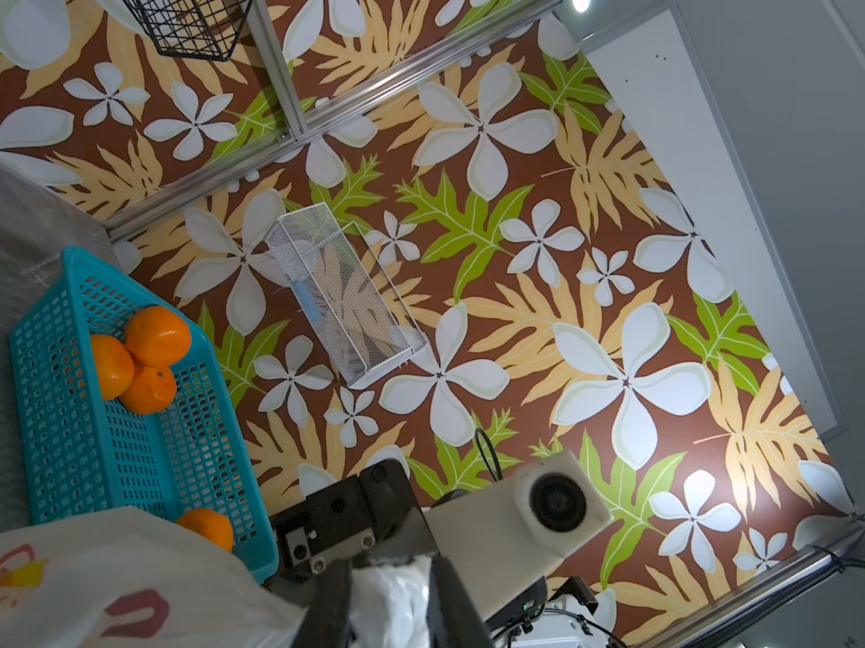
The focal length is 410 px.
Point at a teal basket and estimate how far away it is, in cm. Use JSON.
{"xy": [168, 462], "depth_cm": 56.2}
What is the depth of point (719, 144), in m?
0.908
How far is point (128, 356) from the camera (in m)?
0.497
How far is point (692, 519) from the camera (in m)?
0.670
